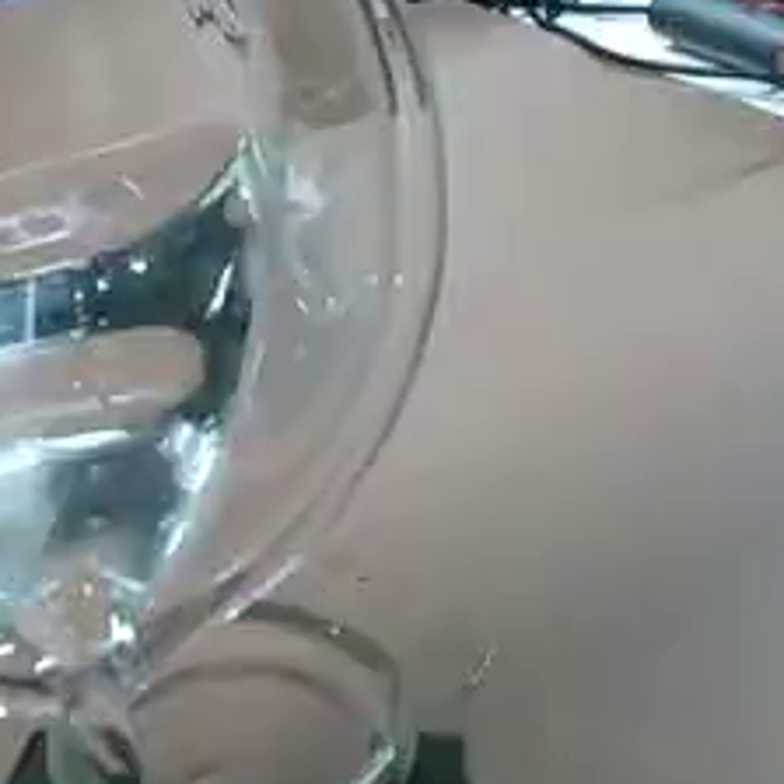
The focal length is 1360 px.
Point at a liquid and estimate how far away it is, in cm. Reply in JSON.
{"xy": [22, 341], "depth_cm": 18.9}
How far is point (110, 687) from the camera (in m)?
0.163
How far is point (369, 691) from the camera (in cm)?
34.3
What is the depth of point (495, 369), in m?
0.470
